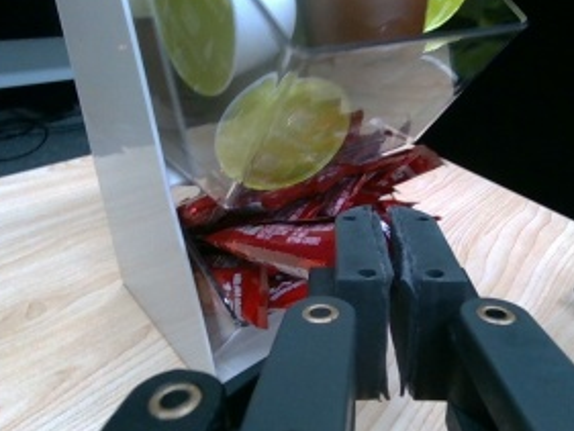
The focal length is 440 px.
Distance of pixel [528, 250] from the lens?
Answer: Approximately 37.6 cm.
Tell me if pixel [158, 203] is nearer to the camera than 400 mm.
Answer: Yes
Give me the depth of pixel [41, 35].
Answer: The depth is 175.7 cm.
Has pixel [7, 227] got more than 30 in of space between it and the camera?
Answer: No
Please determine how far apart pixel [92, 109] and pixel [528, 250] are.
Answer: It's about 35.4 cm.
